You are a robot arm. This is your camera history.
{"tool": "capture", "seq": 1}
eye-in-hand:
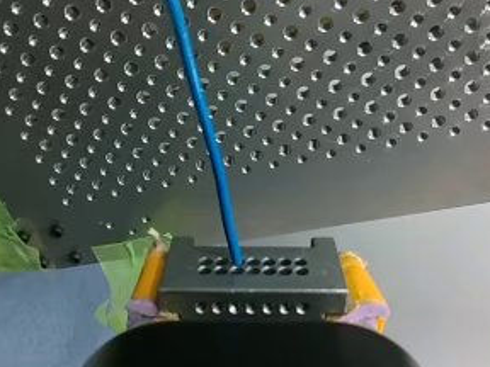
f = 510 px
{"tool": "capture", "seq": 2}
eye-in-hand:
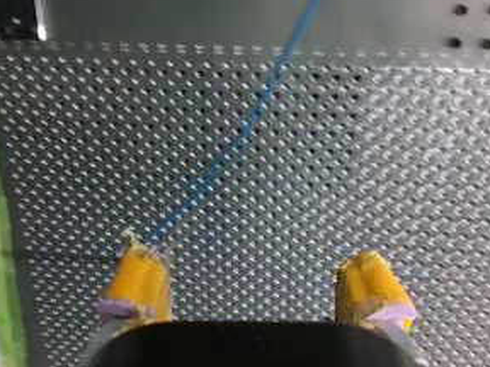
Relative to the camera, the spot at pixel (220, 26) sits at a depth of 51 centimeters.
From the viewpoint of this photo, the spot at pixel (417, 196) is 55 centimeters away.
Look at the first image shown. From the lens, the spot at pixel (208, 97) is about 33 centimeters away.
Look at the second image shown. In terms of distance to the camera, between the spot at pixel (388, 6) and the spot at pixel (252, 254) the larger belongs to the spot at pixel (252, 254).
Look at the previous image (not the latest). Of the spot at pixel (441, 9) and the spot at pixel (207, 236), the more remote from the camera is the spot at pixel (207, 236).
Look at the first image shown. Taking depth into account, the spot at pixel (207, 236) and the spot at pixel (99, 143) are 11 centimeters apart.
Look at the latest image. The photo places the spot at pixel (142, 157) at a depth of 58 centimeters.
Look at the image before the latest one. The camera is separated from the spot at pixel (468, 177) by 36 centimeters.
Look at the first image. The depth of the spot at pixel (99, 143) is 35 centimeters.
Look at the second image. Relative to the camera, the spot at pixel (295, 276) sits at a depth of 61 centimeters.
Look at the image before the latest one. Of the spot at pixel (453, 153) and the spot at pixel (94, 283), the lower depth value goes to the spot at pixel (453, 153).
